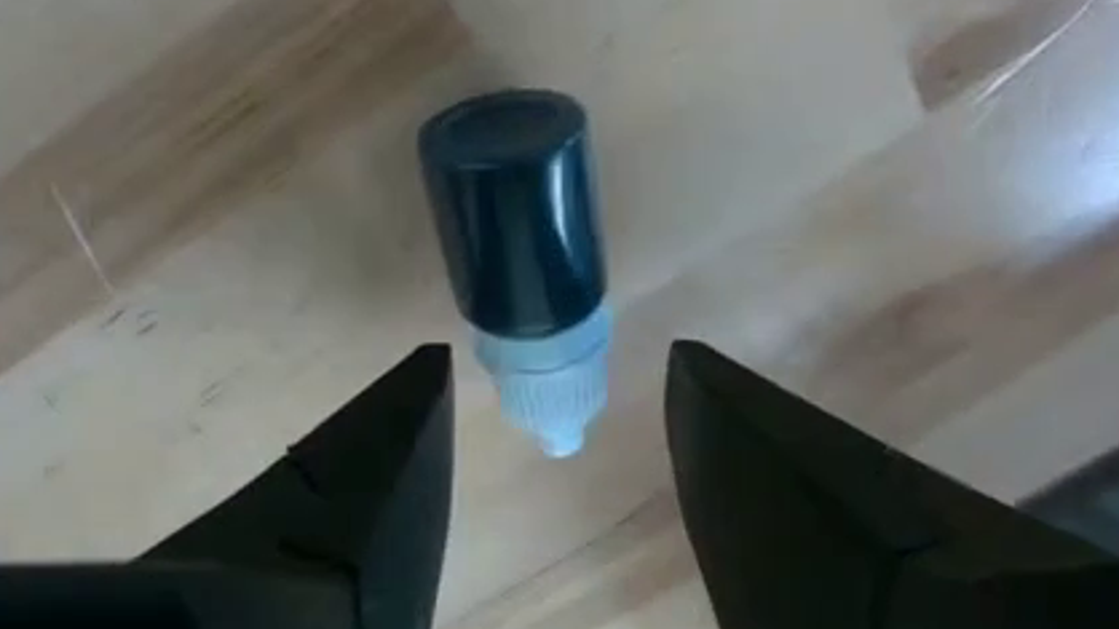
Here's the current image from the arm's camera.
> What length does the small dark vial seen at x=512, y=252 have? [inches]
roughly 1.8 in
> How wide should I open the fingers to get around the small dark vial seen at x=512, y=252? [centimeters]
roughly 1.7 cm
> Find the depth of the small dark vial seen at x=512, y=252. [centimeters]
roughly 9.3 cm
